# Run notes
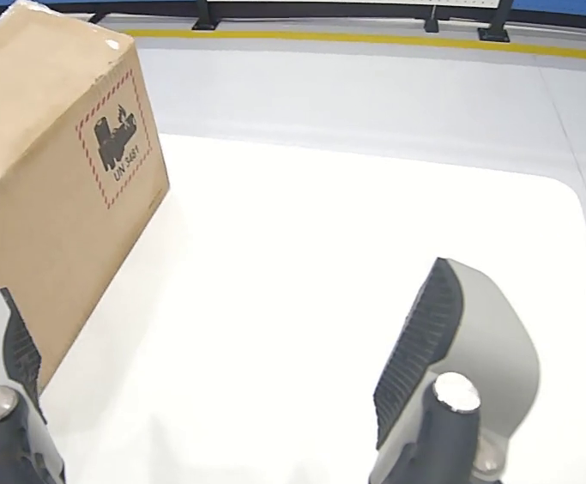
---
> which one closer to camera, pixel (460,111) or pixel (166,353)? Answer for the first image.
pixel (166,353)
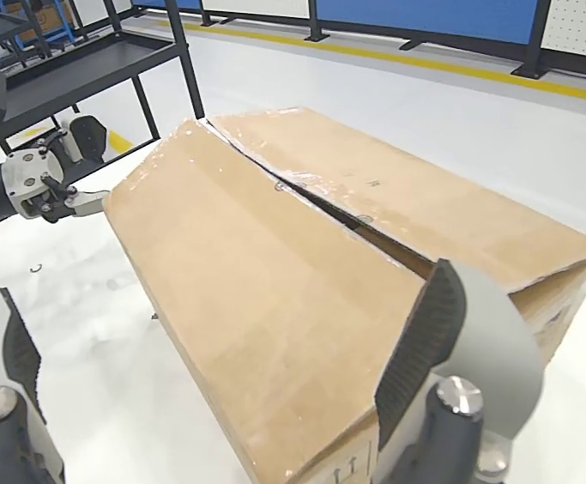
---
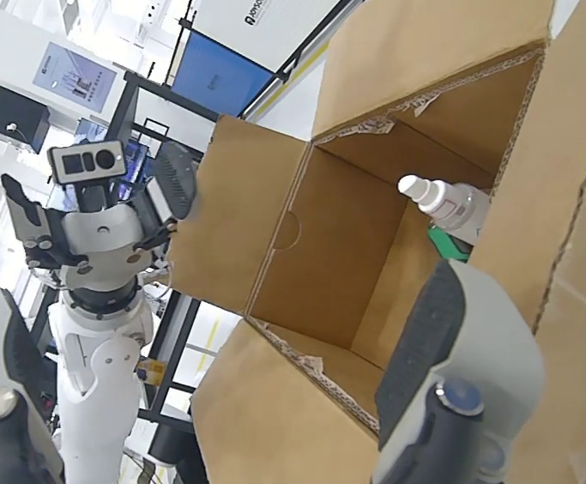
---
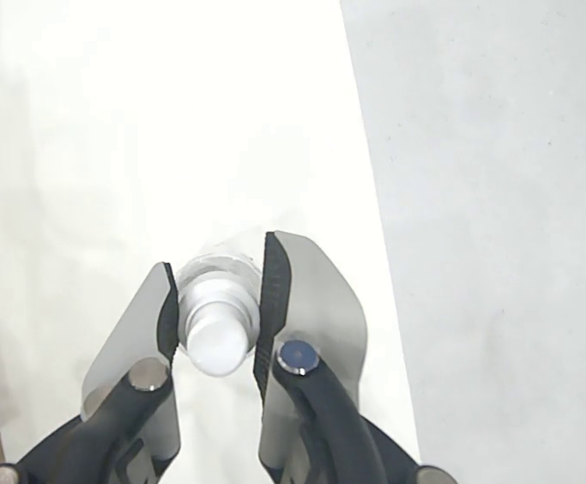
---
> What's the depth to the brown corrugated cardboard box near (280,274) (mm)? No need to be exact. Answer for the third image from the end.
252mm
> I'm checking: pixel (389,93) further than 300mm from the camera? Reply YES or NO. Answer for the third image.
YES
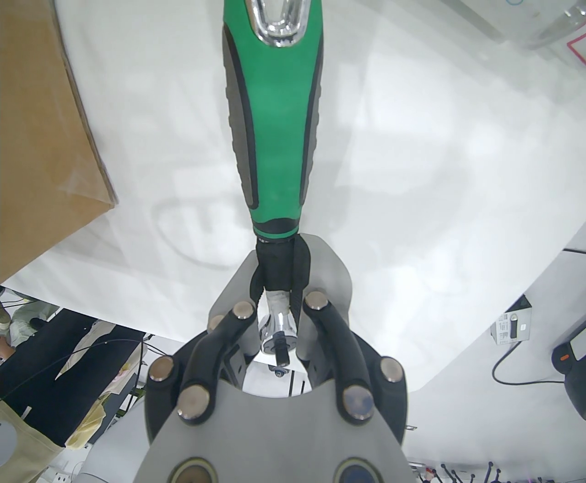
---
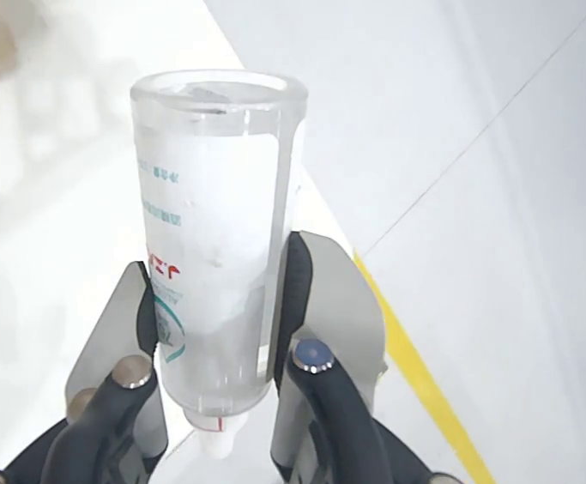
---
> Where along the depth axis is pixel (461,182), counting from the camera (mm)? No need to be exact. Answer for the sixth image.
1538mm
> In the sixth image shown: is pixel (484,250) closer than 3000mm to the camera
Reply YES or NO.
YES
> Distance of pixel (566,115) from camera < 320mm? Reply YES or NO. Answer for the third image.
YES
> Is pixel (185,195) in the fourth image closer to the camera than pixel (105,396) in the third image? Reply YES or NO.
YES
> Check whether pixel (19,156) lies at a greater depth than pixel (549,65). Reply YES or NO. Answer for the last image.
NO
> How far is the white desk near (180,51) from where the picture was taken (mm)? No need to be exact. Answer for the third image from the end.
232mm
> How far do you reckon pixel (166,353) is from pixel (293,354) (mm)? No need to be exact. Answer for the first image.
105mm
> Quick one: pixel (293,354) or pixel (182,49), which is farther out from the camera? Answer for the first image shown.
pixel (182,49)
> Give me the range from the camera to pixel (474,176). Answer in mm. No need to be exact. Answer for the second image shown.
1654mm
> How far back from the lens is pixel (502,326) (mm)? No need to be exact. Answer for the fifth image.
787mm
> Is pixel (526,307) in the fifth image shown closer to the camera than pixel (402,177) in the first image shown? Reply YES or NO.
NO
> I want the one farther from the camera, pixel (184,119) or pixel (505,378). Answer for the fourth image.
pixel (505,378)
